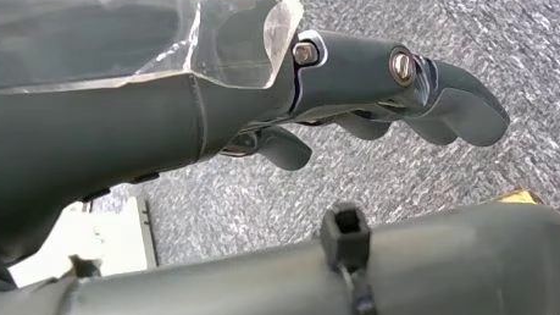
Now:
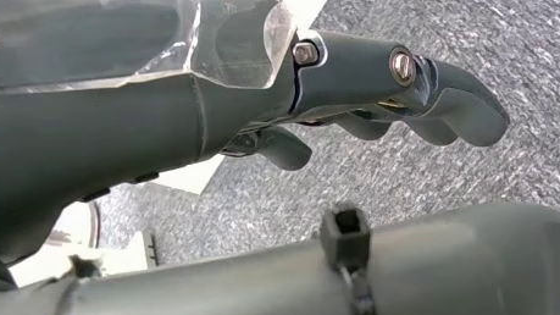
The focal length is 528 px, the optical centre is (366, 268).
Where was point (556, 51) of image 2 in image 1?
[554, 17]
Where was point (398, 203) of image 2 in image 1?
[392, 168]
